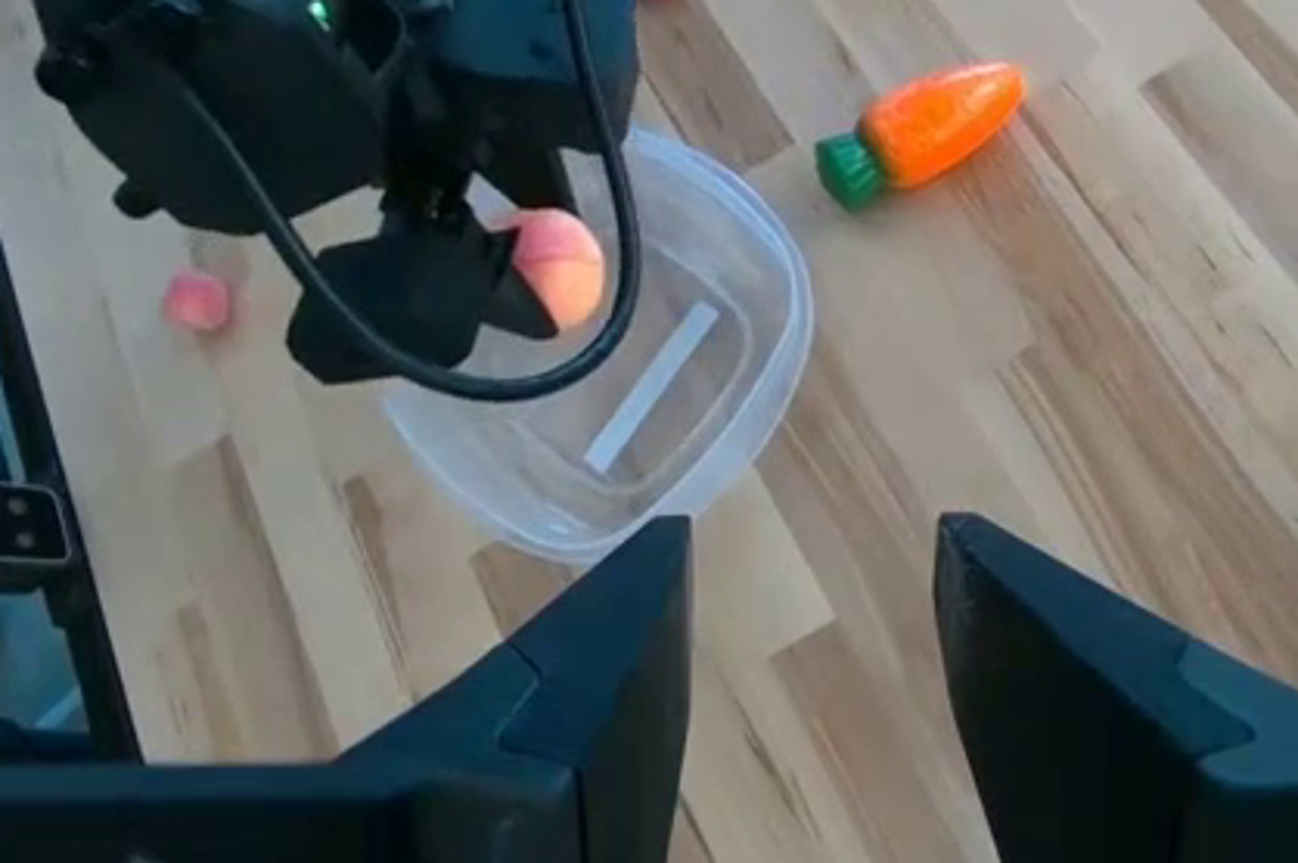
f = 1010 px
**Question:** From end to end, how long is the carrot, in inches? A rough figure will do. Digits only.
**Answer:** 4

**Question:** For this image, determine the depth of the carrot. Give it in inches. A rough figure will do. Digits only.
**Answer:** 16

